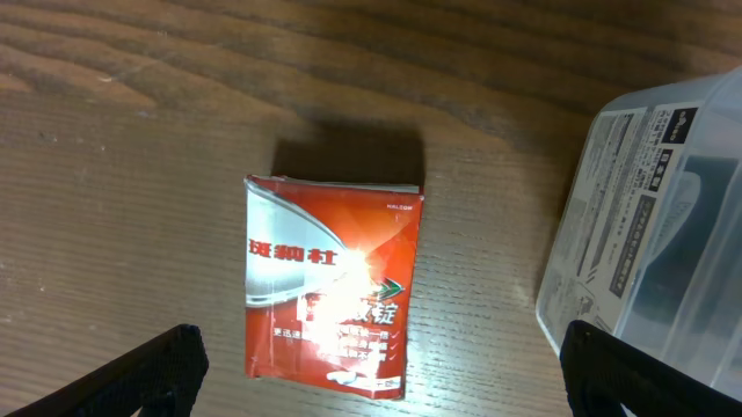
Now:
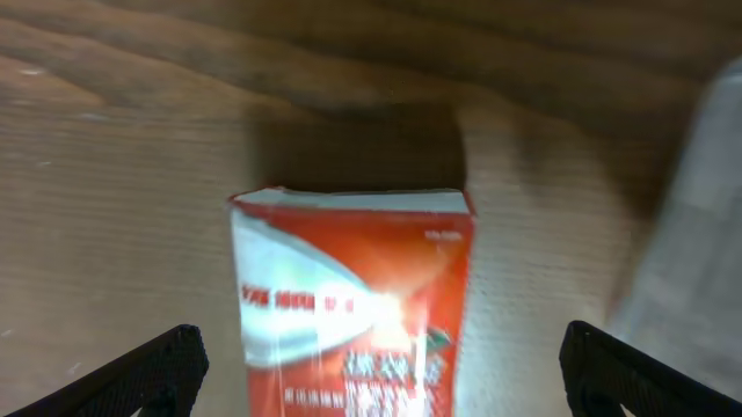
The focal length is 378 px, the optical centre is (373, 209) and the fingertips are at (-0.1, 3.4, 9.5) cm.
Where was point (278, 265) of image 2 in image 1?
[279, 225]
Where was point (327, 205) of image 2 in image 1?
[319, 184]
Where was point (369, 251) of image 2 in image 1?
[346, 217]
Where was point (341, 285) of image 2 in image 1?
[324, 242]
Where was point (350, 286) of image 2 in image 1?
[330, 243]
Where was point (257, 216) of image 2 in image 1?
[267, 187]
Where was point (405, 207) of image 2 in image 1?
[374, 188]
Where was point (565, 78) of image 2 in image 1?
[498, 108]
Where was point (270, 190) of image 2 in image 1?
[277, 177]
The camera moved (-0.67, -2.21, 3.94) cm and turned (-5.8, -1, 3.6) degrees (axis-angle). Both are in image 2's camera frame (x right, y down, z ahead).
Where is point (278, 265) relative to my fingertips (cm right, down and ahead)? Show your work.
Match in image 1: (279, 225)
Lens distortion: small
Without the rotation = (279, 225) rotated by (5.8, 1, -3.6) degrees = (286, 192)
Disparity in y = 192 - 265 = -73 px
Pixels from centre = 192 - 209 = -17 px
Depth = (focal length * move down - pixels from centre * move ahead) / disparity = (378 * (-2.21) - (-17) * 3.94) / (-73) = (-835.38 - (-66.98)) / (-73) = -768.4 / (-73) = 10.5 cm
Right of the camera = (x - centre x) * depth / focal length = (278 - 373) * 10.5 / 378 = -2.6 cm
Down from the camera = (y - centre y) * depth / focal length = (265 - 209) * 10.5 / 378 = 1.6 cm
Offset = (right, down, depth) - fingertips = (-2.6, 1.6, 10.5) - (-0.1, 3.4, 9.5) = (-2.5, -1.8, 1.0) cm
Between the fingers? no
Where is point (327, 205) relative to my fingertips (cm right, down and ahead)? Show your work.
Match in image 1: (319, 184)
Lens distortion: small
Without the rotation = (319, 184) rotated by (5.8, 1, -3.6) degrees = (322, 149)
Disparity in y = 149 - 205 = -56 px
Pixels from centre = 149 - 209 = -60 px
Depth = (focal length * move down - pixels from centre * move ahead) / disparity = (378 * (-2.21) - (-60) * 3.94) / (-56) = (-835.38 - (-236.4)) / (-56) = -598.98 / (-56) = 10.7 cm
Right of the camera = (x - centre x) * depth / focal length = (327 - 373) * 10.7 / 378 = -1.3 cm
Down from the camera = (y - centre y) * depth / focal length = (205 - 209) * 10.7 / 378 = -0.1 cm
Offset = (right, down, depth) - fingertips = (-1.3, -0.1, 10.7) - (-0.1, 3.4, 9.5) = (-1.2, -3.5, 1.2) cm
Between the fingers? no
